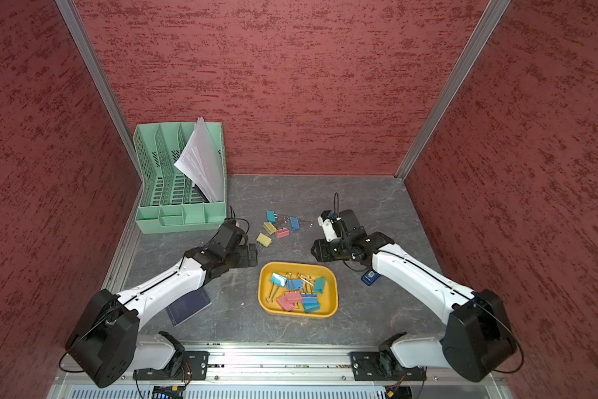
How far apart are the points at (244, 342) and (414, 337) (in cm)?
45.4
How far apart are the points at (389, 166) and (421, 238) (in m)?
0.362
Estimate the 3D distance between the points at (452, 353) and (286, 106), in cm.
84.8
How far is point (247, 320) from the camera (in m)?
0.836
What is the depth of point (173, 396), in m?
0.731
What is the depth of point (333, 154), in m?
1.175
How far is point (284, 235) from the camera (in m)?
1.028
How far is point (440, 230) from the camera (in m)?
1.005
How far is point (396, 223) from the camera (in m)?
1.072
